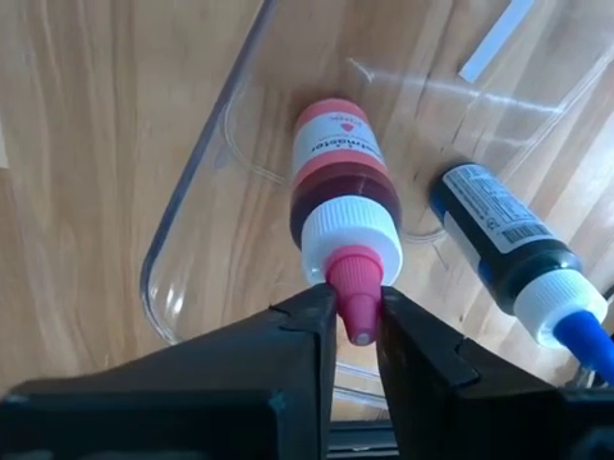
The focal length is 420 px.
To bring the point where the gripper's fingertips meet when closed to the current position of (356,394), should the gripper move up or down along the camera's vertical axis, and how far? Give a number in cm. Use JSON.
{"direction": "down", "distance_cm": 10.7}

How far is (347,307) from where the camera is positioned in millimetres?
94

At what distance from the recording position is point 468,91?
192 mm

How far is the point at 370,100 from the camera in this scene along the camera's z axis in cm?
18.9

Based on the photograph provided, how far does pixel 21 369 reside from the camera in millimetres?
256

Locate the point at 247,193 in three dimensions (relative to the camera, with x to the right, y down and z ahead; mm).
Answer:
(-29, -18, 208)

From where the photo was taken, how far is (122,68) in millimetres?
169

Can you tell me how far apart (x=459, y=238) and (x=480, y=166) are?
0.150 feet

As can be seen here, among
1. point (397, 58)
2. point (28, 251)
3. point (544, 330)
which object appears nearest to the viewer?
point (544, 330)

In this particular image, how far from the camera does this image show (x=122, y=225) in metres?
0.209

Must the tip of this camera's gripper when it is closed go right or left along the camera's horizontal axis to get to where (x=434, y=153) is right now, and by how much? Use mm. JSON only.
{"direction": "right", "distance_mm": 50}

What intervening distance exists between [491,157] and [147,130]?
169 mm

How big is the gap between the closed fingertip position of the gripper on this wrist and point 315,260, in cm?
1.6

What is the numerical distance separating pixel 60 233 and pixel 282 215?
0.110 meters

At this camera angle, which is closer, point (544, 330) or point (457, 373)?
point (457, 373)

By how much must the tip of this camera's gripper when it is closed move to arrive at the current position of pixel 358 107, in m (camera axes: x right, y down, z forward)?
(0.009, -0.072, 0.071)

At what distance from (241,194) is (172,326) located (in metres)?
0.101

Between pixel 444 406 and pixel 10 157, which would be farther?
pixel 10 157

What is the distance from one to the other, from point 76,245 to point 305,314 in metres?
0.178

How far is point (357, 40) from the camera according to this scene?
0.571ft

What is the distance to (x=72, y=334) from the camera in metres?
0.245

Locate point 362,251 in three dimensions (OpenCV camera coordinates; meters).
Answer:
(0.014, 0.005, 0.105)

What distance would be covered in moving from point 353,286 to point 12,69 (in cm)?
16.2

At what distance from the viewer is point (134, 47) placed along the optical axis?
0.165m

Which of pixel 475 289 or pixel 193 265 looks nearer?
pixel 193 265

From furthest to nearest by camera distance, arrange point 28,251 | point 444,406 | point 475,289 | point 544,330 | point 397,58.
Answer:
point 475,289
point 28,251
point 397,58
point 544,330
point 444,406

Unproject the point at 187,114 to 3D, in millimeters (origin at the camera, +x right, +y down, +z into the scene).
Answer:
(-52, -51, 183)
